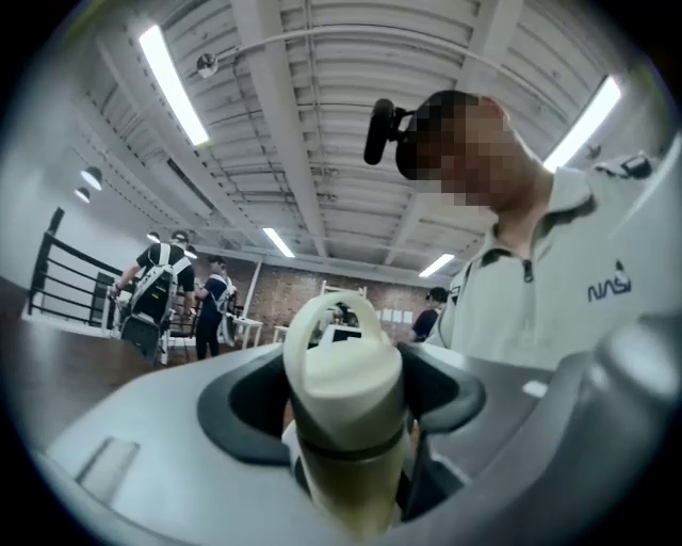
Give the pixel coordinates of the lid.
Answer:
(341,362)

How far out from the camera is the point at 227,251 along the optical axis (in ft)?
13.80

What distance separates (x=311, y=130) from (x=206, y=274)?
4702mm

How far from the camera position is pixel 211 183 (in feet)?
6.76

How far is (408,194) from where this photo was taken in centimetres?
202.8

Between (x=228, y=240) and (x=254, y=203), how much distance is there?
205.0cm

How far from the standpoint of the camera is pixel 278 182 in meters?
2.16

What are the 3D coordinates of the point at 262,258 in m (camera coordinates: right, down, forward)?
(-2.275, -0.377, 4.290)

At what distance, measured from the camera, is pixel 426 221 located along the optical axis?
248.2 cm

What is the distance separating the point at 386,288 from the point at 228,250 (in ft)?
15.46

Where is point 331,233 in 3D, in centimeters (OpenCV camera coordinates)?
(-23.1, -83.7, 339.6)

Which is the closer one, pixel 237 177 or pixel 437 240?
pixel 237 177

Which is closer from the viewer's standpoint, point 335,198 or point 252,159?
point 252,159

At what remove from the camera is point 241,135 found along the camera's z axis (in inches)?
54.68

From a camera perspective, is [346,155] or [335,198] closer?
[346,155]

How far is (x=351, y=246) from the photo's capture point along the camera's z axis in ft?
12.33

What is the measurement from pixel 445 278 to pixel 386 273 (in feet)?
5.97

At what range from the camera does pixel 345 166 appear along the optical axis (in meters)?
1.78
